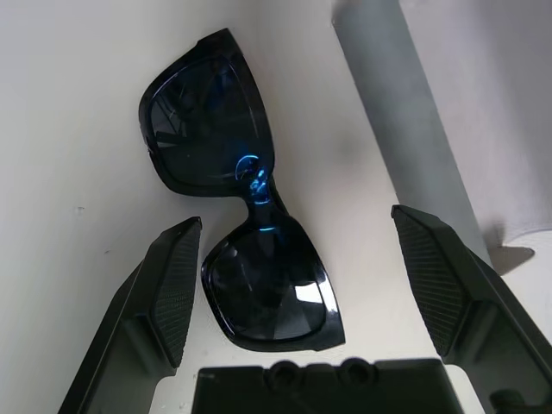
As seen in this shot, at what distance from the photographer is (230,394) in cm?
6.2

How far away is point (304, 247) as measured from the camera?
13.5 cm

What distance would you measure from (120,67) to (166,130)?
0.034 meters

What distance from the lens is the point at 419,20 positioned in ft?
0.566

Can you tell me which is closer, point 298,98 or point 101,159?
point 101,159

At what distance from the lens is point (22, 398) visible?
0.416 feet

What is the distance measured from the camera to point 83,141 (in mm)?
135

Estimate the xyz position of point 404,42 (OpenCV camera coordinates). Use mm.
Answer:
(67, -83, 169)

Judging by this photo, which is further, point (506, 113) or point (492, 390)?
point (506, 113)

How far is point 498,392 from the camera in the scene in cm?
7.2

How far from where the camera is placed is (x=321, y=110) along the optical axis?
16.3 centimetres

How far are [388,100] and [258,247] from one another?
0.099 m

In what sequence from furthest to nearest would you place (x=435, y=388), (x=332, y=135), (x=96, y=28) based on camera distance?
1. (x=332, y=135)
2. (x=96, y=28)
3. (x=435, y=388)

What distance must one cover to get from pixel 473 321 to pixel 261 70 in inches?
5.07

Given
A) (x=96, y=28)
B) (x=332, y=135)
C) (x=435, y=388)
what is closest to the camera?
(x=435, y=388)

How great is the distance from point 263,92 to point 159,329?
113mm

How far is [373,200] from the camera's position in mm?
171

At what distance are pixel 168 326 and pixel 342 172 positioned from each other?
0.111 metres

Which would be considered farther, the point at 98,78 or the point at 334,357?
the point at 334,357

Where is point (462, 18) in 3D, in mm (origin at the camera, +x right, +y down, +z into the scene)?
(102, -101, 180)

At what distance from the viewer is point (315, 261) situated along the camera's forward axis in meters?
0.135

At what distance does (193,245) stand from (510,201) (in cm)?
17.6

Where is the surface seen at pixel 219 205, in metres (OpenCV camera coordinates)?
(-0.023, -0.001, 0.150)
